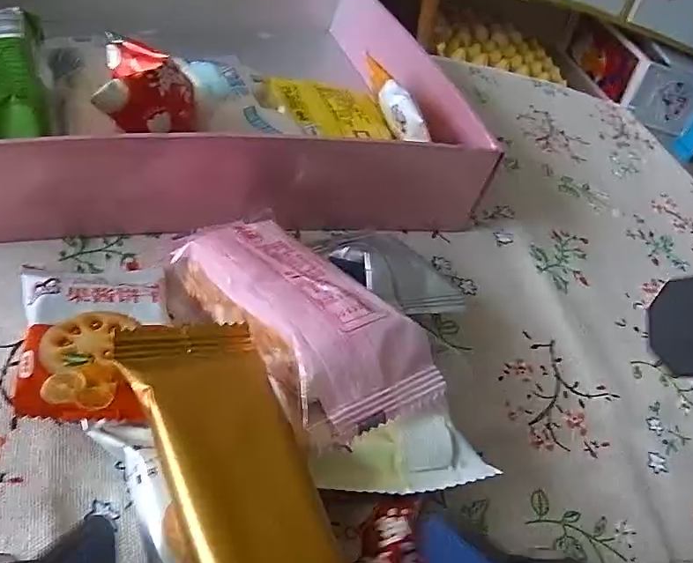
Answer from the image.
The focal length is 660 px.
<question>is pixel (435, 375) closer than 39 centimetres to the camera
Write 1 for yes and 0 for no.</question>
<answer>1</answer>
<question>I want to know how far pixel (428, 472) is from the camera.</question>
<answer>That's 16.8 centimetres.</answer>
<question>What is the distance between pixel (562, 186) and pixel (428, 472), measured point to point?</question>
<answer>It comes to 23.1 centimetres.</answer>
